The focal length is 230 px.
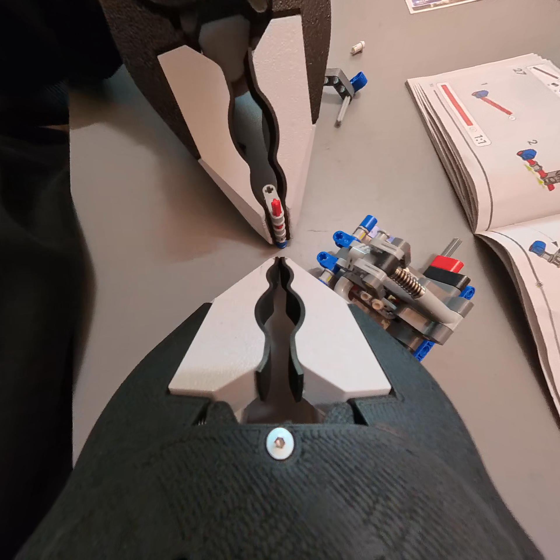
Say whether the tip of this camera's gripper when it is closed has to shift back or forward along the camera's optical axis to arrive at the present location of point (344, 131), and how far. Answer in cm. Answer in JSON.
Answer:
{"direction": "forward", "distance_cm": 3.0}

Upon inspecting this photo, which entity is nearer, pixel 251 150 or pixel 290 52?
pixel 290 52

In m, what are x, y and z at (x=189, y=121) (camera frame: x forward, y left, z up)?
(0.112, 0.043, 0.075)

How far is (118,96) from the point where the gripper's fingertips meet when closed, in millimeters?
205

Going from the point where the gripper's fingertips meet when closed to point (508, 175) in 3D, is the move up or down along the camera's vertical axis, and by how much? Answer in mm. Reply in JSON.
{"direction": "up", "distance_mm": 53}

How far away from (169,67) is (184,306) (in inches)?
4.90

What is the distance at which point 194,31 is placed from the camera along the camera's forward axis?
0.099 m

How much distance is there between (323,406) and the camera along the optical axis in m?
0.071

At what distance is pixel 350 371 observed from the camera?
0.225 feet

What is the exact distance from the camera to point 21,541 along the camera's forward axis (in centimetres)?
12.2

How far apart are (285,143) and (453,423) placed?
0.431 feet

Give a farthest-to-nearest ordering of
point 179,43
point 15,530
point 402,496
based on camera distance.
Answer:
point 15,530, point 179,43, point 402,496

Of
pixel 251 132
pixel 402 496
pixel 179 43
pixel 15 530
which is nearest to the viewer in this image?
pixel 402 496

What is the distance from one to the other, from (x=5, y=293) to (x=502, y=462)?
27.9 centimetres

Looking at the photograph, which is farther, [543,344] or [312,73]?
[543,344]

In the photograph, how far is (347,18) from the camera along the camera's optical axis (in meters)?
0.208

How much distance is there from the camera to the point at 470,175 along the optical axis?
6.04 inches

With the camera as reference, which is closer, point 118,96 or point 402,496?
point 402,496

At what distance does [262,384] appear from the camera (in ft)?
0.245

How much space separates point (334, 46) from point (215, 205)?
176 mm

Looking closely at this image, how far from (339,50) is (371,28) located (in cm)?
3.7

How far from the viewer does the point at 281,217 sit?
0.425ft

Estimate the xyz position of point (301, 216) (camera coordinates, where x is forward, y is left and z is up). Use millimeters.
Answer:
(169, -16, 46)

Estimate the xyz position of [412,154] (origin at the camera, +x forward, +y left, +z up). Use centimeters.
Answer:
(17.5, -9.9, 9.4)

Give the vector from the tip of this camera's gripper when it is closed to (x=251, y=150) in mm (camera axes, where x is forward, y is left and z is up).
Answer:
(31, 22, 87)

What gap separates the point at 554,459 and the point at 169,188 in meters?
0.292

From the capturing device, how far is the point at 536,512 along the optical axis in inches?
4.85
